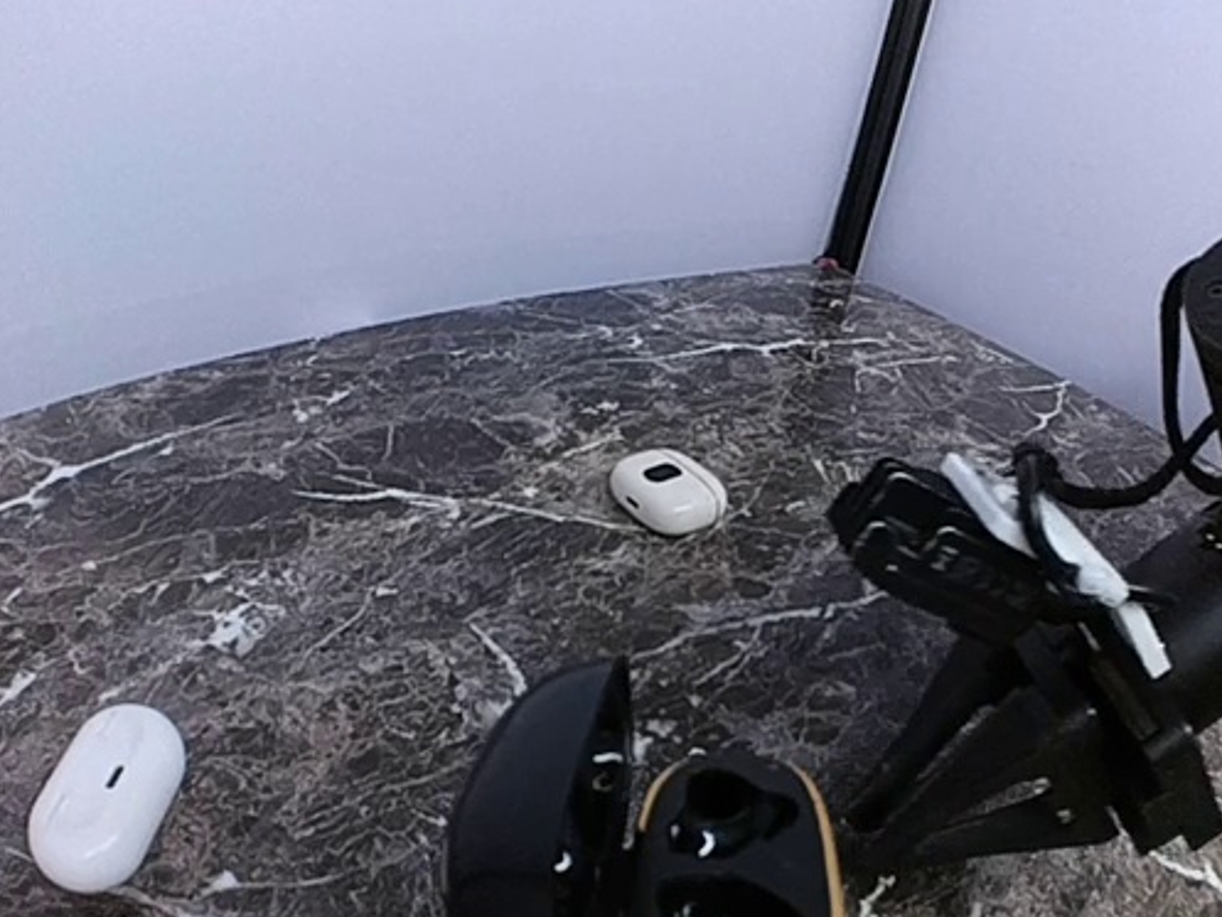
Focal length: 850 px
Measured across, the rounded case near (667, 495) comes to 51 millimetres.
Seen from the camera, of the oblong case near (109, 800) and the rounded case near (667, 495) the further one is the rounded case.
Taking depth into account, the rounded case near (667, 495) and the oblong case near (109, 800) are 264 millimetres apart.
